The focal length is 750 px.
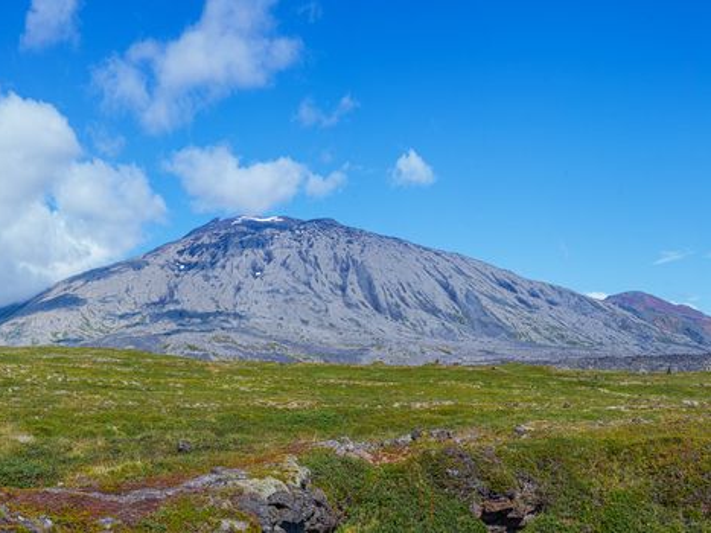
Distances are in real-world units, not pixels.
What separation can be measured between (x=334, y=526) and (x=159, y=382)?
52342 millimetres

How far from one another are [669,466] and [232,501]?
63.2 feet

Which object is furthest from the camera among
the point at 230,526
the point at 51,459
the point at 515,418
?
the point at 515,418

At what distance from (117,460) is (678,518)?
1001 inches

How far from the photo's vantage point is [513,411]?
60.0 m

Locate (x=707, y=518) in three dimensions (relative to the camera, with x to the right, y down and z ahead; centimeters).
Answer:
(1476, 1061, 3003)

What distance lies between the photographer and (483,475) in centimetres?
3232

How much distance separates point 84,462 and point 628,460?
25.4m

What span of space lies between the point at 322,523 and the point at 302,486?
1672 mm

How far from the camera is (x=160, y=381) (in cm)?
8028

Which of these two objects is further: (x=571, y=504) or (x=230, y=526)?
(x=571, y=504)

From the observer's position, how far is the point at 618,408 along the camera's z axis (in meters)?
63.2

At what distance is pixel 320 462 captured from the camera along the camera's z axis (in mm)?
33023

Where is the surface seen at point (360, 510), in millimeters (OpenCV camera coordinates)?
(277, 9837, 30533)

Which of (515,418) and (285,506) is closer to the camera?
(285,506)

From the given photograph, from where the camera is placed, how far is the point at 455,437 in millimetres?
40032

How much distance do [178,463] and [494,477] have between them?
1390 cm

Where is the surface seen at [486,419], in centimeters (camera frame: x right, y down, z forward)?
(959, 1112, 5389)

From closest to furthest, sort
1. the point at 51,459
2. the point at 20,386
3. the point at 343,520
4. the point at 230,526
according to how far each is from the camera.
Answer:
1. the point at 230,526
2. the point at 343,520
3. the point at 51,459
4. the point at 20,386

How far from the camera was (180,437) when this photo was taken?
45.2 m

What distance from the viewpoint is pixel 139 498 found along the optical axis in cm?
2666

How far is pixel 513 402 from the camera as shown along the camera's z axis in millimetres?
68162

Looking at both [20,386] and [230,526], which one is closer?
[230,526]
